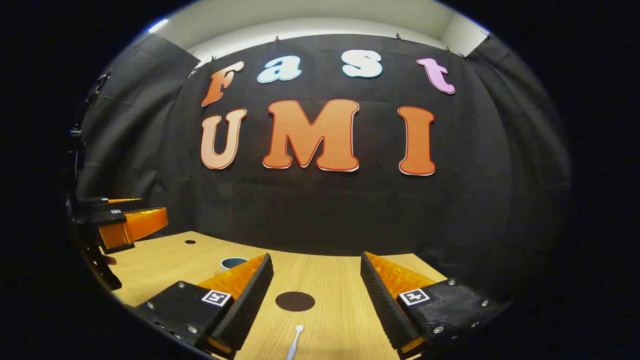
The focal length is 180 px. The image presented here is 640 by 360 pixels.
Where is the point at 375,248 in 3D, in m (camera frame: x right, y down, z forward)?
(0.233, 0.320, 0.635)

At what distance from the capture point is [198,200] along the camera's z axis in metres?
0.788

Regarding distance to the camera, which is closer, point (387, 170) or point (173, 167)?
point (387, 170)

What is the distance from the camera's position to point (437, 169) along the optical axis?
556mm

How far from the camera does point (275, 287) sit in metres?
0.382

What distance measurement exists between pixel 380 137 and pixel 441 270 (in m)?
0.773

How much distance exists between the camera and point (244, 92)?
0.704m

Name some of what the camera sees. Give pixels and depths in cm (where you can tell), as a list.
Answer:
- toothbrush (292,349)
- dark round coaster (295,301): 31.8 cm

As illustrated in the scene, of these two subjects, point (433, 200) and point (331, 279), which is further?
point (433, 200)

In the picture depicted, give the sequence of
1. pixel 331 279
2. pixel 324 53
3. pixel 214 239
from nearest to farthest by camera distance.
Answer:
pixel 331 279, pixel 324 53, pixel 214 239

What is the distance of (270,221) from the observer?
711mm

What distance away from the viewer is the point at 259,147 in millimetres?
697

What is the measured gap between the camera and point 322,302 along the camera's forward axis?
32.4 cm

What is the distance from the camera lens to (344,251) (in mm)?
658

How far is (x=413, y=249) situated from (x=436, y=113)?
66.2 cm

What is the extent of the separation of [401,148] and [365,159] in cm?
14.8

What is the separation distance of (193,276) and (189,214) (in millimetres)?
639

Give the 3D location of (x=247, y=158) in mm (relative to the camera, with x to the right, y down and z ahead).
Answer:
(-324, -108, 711)
